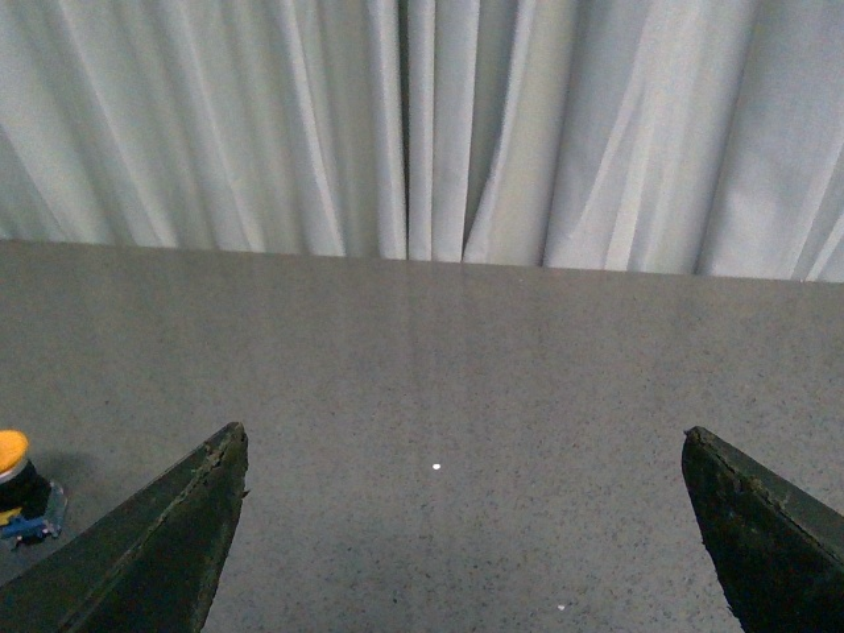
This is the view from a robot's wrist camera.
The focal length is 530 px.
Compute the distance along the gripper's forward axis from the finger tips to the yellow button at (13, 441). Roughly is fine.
17 centimeters in the pointing direction.
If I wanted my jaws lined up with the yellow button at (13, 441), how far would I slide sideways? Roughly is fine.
I'd say 27 centimeters left.
